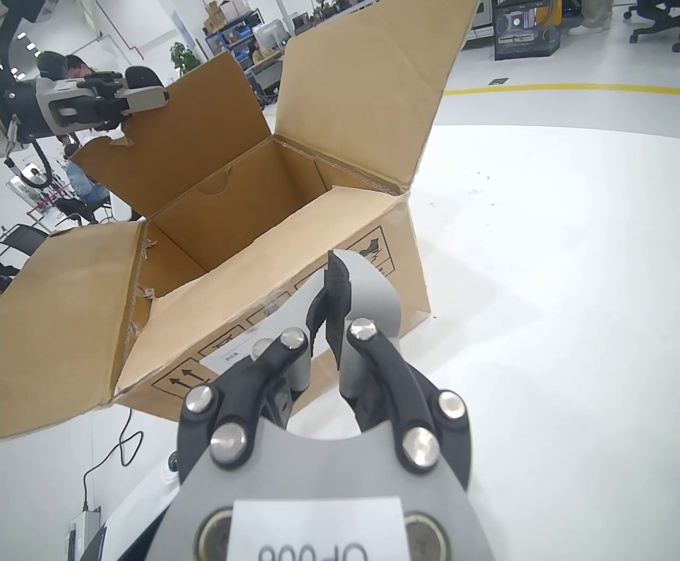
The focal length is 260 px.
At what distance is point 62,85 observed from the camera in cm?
22.3

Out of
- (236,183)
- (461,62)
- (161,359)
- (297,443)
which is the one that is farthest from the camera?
(461,62)

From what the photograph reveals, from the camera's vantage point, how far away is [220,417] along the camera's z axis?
6.2 cm

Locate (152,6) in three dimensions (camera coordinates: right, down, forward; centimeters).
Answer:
(-309.3, -468.4, 401.1)

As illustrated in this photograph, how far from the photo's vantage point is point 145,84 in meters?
0.274

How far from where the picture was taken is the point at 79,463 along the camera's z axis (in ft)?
3.806

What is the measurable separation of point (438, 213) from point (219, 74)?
33.7 centimetres

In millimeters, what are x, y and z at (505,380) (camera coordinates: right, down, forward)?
(151, 93, 209)

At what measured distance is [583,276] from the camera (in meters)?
0.231

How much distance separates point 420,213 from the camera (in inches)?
14.84

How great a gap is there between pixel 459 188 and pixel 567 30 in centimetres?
313.4

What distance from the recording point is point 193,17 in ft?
14.357

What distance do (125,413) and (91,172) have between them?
1.503m

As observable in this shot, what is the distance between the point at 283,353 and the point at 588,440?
237 millimetres

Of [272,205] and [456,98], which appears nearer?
[272,205]

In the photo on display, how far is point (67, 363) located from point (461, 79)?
3.013m

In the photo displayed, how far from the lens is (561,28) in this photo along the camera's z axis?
1.871 meters

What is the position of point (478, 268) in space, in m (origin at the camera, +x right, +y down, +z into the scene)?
(0.170, -0.004, 0.285)

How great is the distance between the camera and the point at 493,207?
1.083 ft

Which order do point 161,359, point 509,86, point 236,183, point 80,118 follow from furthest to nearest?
point 509,86
point 236,183
point 80,118
point 161,359

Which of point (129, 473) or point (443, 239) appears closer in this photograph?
point (443, 239)

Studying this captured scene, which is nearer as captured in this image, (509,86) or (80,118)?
(80,118)

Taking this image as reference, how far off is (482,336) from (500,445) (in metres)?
0.091
